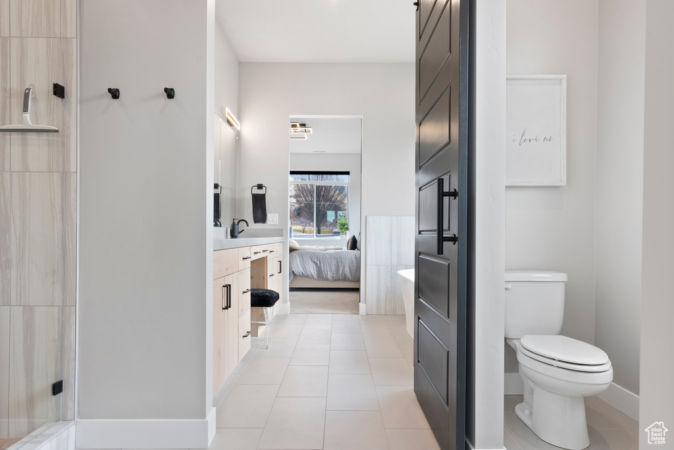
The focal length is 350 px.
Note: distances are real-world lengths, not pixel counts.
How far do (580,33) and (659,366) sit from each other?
2.21 m

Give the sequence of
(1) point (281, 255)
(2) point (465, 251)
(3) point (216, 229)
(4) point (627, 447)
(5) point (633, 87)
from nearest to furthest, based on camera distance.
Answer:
1. (2) point (465, 251)
2. (4) point (627, 447)
3. (5) point (633, 87)
4. (3) point (216, 229)
5. (1) point (281, 255)

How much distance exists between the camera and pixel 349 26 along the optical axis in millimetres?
3322

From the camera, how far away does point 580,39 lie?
6.75 ft

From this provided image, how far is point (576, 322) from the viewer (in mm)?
2059

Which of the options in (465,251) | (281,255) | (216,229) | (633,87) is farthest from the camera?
(281,255)

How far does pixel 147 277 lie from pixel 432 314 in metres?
1.33

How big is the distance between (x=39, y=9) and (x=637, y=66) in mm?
2859

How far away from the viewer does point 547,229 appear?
2070mm

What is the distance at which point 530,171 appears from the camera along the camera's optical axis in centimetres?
203

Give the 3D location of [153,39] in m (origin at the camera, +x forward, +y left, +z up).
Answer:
(1.54, 0.81, 0.83)

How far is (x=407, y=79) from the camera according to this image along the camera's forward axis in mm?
4047

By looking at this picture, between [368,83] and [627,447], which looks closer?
[627,447]

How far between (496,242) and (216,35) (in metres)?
3.15

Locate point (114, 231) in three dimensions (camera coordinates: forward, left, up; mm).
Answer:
(1528, 986, -28)

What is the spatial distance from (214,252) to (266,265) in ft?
5.12

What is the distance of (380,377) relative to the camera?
7.46ft

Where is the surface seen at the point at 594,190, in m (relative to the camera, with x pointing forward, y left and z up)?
(2.06, -1.53, 0.21)

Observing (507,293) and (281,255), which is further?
(281,255)

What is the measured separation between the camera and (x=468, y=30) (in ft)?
4.27

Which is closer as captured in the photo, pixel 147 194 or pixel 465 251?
pixel 465 251

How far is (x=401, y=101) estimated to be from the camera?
407 cm

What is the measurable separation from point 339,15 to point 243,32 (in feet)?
3.30
